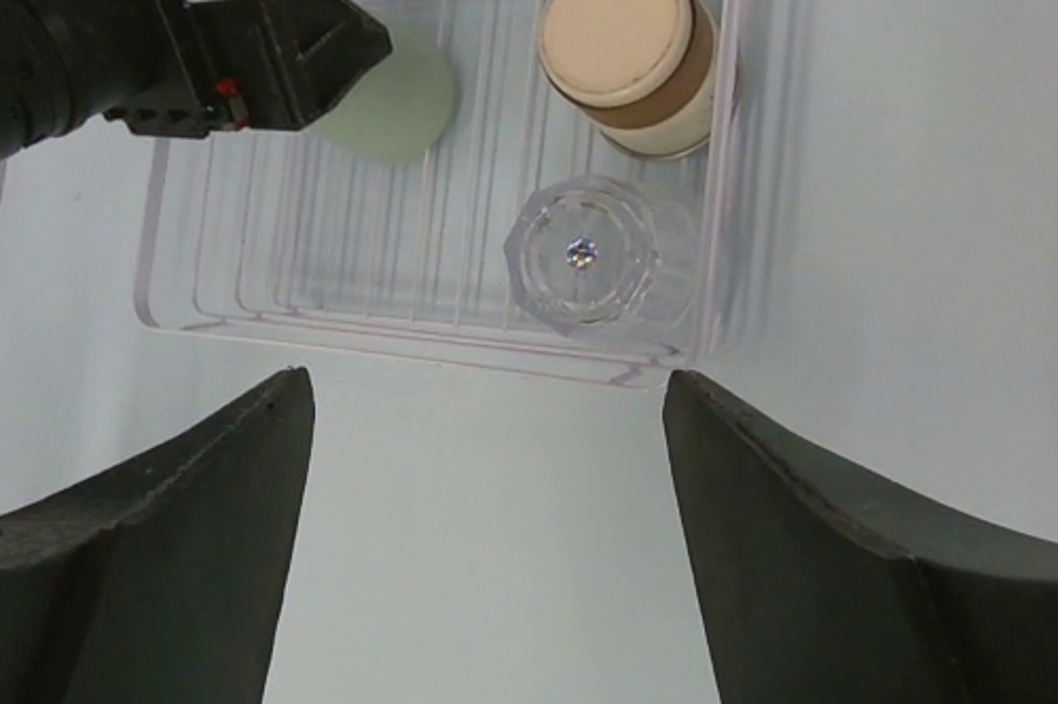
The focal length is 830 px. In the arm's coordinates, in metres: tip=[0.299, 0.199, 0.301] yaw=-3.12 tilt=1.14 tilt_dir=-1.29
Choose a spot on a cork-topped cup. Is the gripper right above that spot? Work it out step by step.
Cork-topped cup: at (627, 34)
Going straight down, the gripper lands at: (783, 419)
Offset right in the image ≈ -0.029 m
Offset up in the image ≈ 0.152 m
Image right, in the arm's axes = (cos(yaw), sin(yaw)) = (cos(-3.12), sin(-3.12)) = (-1.000, -0.022)
Image up, in the arm's axes = (-sin(yaw), cos(yaw)) = (0.022, -1.000)
Move = offset right * image right + offset up * image up = -0.029 * (-1.000, -0.022) + 0.152 * (0.022, -1.000) = (0.032, -0.151) m
New position = tip + move = (0.299, 0.199) + (0.032, -0.151) = (0.331, 0.048) m
Distance to move = sqrt(0.032^2 + (-0.151)^2) = 0.154 m
Lined up (within 0.02 m)? 0.154 >= 0.02, so no
